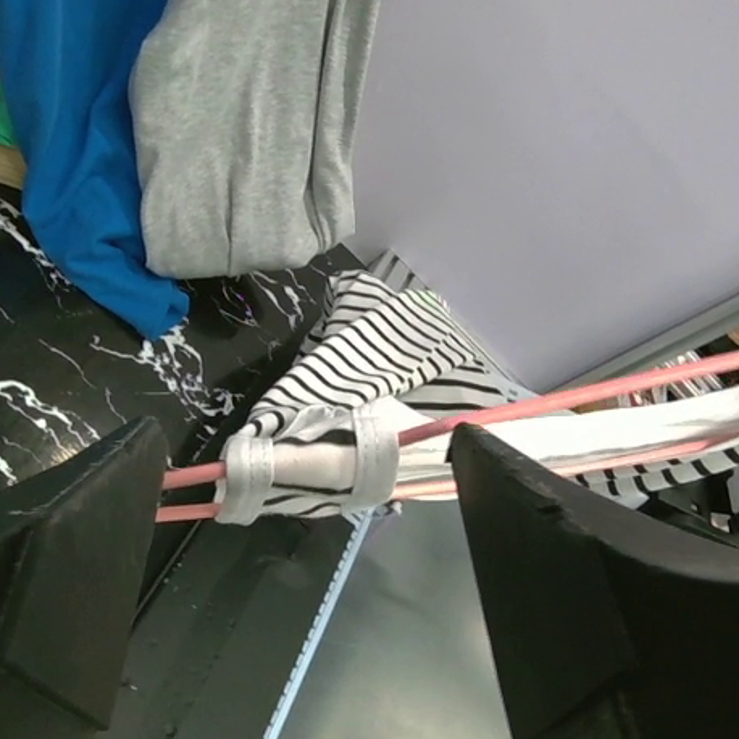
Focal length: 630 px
Prompt: Suppose the grey garment @ (246, 81) gets flicked horizontally so it leaves the picture as soon as possible. Does it go right or left?
Response: Left

Prompt: Would shoving the grey garment @ (246, 81) rightward bring it closer to the middle of the picture?
Response: Yes

